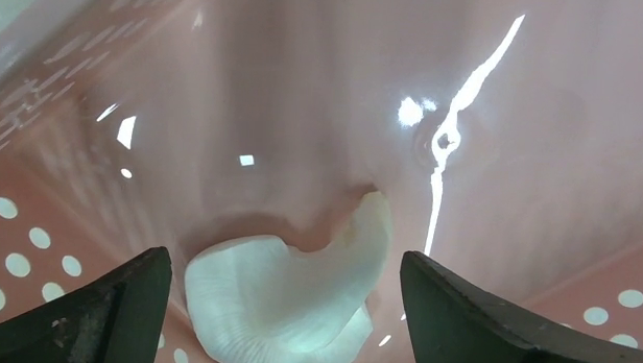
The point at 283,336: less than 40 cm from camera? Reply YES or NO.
YES

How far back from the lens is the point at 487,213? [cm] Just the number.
19.3

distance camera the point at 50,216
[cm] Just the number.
15.3

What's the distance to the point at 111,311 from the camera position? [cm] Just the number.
9.6

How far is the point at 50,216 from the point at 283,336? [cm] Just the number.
9.9

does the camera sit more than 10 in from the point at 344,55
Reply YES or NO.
NO

